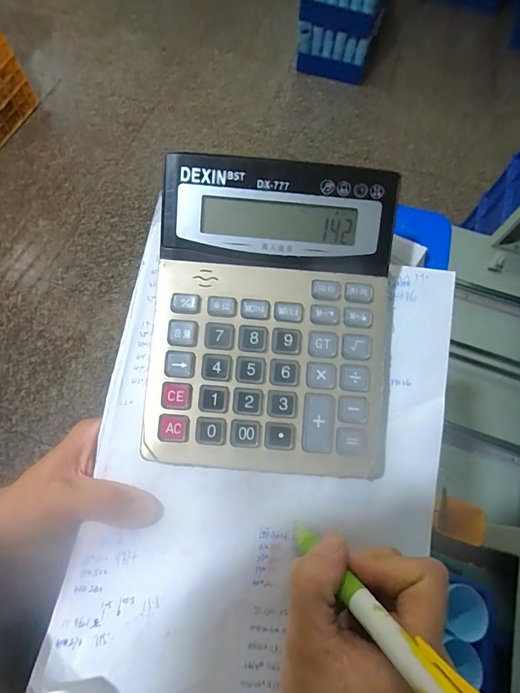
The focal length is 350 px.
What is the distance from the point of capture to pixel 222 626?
0.667ft

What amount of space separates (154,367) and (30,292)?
1.535m

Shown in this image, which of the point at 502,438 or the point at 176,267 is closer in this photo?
the point at 176,267

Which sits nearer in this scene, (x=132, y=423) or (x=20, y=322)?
(x=132, y=423)

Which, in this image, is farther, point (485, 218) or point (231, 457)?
point (485, 218)

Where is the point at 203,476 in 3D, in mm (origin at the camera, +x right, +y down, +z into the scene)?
(-35, 81, 216)

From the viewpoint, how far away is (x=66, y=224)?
5.176 feet

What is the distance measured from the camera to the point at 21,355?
1.333 m

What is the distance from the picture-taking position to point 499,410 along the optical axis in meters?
0.751

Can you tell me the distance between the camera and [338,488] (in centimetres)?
21.7

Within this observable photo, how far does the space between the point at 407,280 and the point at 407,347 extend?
0.047 m

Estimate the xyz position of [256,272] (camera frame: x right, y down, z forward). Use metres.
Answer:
(-0.002, -0.046, 0.216)

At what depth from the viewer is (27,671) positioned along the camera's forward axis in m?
0.174

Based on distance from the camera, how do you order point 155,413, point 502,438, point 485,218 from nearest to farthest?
point 155,413, point 502,438, point 485,218

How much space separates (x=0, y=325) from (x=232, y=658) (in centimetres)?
159.2

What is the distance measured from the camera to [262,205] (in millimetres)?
212

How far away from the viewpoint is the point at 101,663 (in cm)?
18.8

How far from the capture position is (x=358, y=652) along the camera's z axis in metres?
0.153

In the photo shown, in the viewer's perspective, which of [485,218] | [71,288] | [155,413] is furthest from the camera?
[71,288]

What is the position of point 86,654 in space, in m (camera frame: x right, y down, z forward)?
(-0.093, 0.166, 0.188)

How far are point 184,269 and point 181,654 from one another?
221 millimetres

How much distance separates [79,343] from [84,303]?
16.1 centimetres

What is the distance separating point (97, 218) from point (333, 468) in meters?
1.700
